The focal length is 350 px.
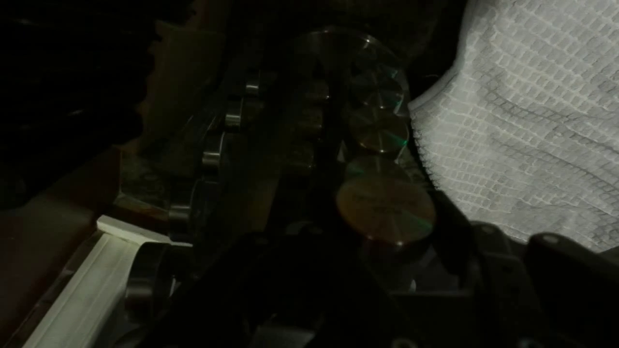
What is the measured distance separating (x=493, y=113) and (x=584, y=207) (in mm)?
224

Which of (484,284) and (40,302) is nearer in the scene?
(484,284)

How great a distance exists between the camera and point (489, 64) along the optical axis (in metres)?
0.38

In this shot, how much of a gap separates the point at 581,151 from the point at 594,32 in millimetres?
152

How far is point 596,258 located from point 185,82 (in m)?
0.29

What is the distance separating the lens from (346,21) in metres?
0.38

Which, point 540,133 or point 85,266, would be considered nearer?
point 540,133

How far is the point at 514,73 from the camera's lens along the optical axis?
38.7cm

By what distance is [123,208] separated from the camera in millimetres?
585

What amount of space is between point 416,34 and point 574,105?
0.20m

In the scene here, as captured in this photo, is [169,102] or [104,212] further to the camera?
[104,212]

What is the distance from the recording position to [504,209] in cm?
51.5

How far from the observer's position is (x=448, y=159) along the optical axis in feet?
1.50

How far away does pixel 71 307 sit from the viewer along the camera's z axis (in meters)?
0.47

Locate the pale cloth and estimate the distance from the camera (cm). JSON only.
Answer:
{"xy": [522, 121], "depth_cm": 42.4}

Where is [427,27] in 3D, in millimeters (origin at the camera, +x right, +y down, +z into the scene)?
(120, -154, 371)

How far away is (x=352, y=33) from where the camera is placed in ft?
1.24

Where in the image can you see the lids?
[379, 130]

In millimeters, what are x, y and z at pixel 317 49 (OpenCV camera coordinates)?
(6, -140, 395)
